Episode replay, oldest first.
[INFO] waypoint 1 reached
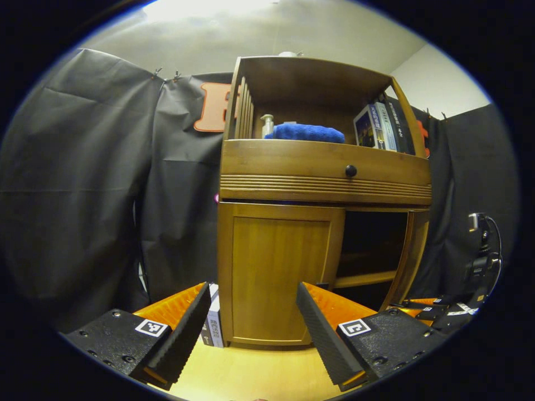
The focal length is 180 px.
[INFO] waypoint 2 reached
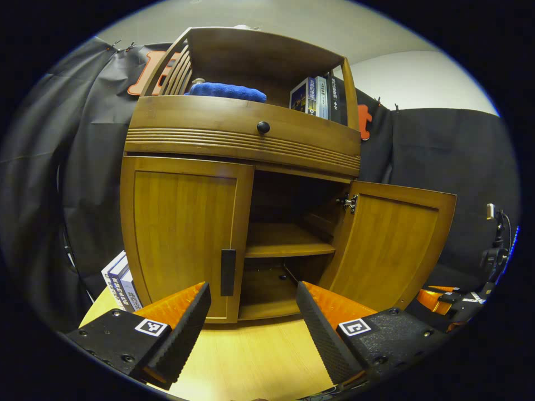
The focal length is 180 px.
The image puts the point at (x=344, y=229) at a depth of 43 cm.
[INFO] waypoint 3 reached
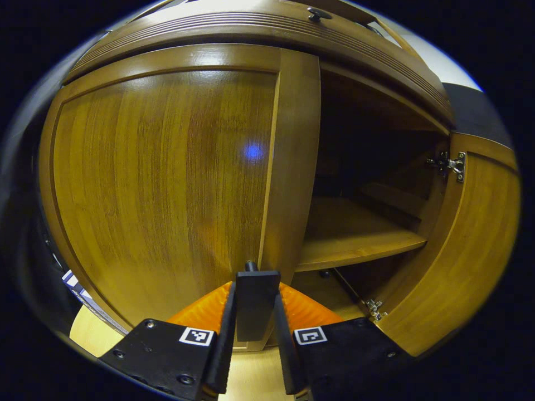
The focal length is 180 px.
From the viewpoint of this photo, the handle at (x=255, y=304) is 11 cm away.
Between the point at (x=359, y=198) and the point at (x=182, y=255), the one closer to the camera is the point at (x=182, y=255).
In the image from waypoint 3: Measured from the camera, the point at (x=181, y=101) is 9 cm away.
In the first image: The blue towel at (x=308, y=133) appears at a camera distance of 40 cm.
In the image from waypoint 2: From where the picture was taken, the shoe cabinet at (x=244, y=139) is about 33 cm away.
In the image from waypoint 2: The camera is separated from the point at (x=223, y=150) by 32 cm.
